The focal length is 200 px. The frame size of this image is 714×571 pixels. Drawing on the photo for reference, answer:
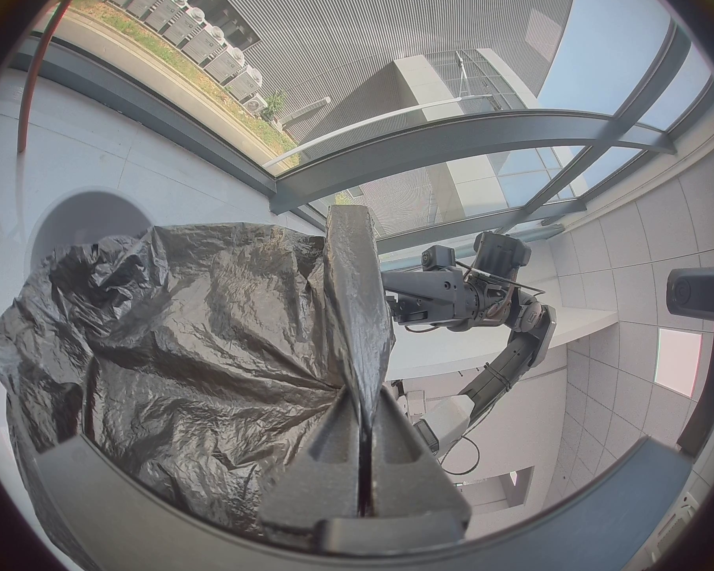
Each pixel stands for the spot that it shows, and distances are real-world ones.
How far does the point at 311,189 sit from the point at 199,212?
48.0 cm

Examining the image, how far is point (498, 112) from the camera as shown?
1.986 feet

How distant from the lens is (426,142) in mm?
708

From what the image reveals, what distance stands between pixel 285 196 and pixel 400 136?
585mm

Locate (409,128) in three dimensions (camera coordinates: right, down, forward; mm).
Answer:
(223, -671, 721)

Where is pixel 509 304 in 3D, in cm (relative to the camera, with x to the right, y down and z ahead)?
(21.6, 2.8, 24.7)

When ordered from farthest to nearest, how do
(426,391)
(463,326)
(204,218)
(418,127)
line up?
1. (426,391)
2. (418,127)
3. (204,218)
4. (463,326)

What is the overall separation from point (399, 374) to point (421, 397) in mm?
1328

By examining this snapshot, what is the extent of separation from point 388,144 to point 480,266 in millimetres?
769

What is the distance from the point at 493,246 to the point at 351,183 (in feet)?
2.436

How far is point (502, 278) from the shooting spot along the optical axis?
0.723 ft

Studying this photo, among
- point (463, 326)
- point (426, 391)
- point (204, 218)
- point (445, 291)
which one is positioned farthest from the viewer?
point (426, 391)

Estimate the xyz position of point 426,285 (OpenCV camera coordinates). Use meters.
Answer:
(0.060, 0.000, 0.173)

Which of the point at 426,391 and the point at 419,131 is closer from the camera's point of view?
the point at 419,131

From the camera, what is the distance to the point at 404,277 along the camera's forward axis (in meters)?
0.171

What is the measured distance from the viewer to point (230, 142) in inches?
23.69

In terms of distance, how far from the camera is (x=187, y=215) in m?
0.493

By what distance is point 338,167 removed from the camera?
816mm

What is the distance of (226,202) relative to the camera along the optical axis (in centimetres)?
65.3

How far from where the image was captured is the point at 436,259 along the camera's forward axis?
23.4 centimetres

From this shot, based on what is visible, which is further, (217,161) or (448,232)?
(448,232)

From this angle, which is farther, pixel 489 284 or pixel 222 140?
pixel 222 140

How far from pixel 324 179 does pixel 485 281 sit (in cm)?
81.8
